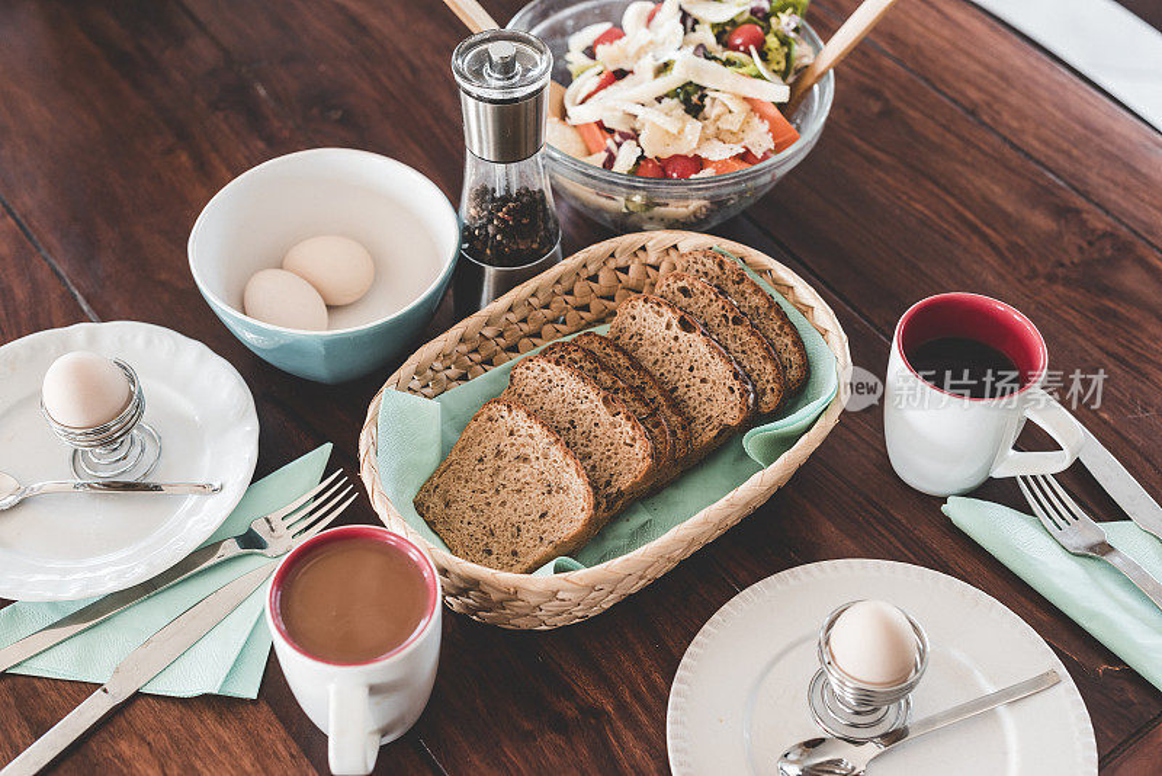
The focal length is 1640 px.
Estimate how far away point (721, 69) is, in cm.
95.1
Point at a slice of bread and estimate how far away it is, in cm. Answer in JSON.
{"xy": [509, 493], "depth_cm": 84.1}
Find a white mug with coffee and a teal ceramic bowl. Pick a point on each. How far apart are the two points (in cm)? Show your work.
White mug with coffee: pixel (969, 395), depth ~ 82.3 cm
Teal ceramic bowl: pixel (328, 209), depth ~ 95.4 cm
Difference in the image plane ~ 35.9 cm
Depth difference = 95.4 - 82.3 = 13.1 cm
Straight-line distance = sqrt(difference in the image plane**2 + depth difference**2) = sqrt(35.9**2 + 13.1**2) = 38.2 cm
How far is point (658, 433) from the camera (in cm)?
84.2
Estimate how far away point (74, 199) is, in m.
0.994
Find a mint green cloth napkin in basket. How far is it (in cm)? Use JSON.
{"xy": [644, 518], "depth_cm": 85.2}
